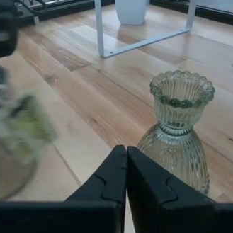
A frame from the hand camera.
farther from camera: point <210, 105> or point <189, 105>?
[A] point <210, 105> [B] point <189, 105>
[A]
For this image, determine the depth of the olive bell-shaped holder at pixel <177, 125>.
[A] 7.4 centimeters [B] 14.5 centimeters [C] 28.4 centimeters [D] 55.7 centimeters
[B]
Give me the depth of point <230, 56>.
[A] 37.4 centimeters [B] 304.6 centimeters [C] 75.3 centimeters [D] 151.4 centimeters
[A]
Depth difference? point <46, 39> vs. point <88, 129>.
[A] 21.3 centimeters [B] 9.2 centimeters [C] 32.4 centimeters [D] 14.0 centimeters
[A]
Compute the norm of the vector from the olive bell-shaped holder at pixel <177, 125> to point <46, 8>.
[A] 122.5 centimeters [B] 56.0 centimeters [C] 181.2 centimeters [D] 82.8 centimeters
[B]
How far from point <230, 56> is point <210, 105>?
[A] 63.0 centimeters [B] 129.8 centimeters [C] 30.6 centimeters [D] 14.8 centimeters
[D]
